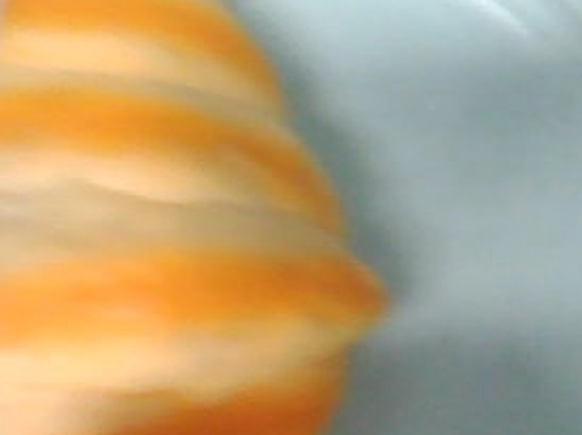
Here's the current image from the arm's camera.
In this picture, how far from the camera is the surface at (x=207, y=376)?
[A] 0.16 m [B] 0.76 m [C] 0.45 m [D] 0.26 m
[A]
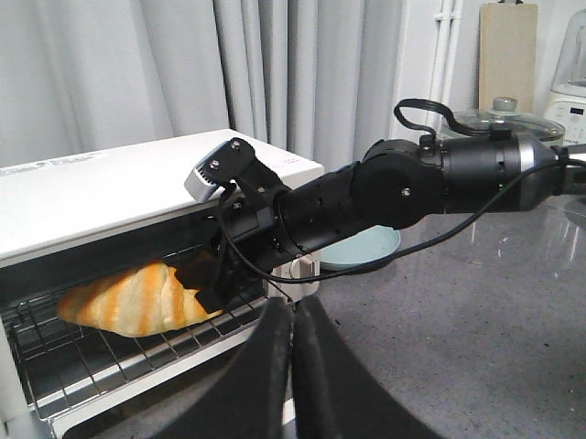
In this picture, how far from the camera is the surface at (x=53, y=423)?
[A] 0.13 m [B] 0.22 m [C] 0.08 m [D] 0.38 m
[D]
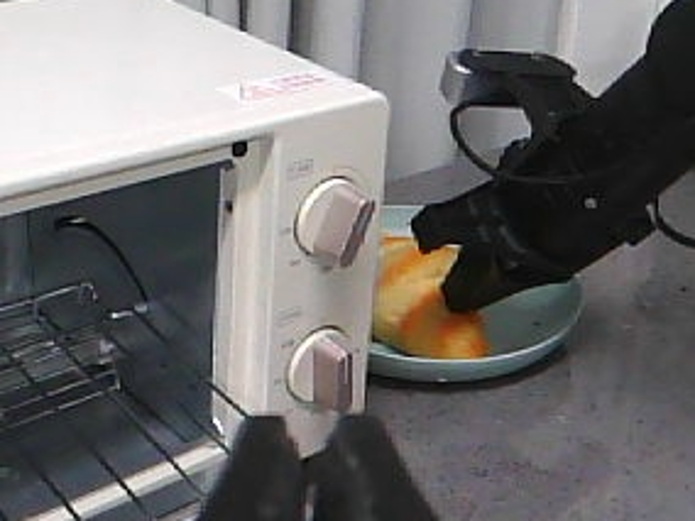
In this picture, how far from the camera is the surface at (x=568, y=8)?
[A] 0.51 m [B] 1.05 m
[B]
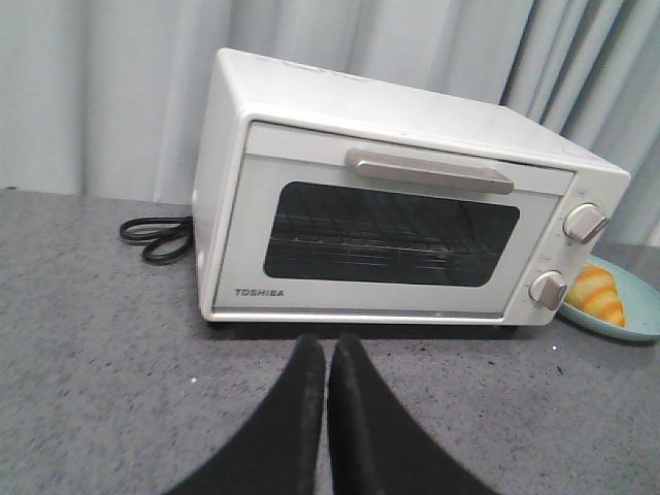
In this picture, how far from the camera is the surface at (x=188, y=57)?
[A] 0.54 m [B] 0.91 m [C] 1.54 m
[A]
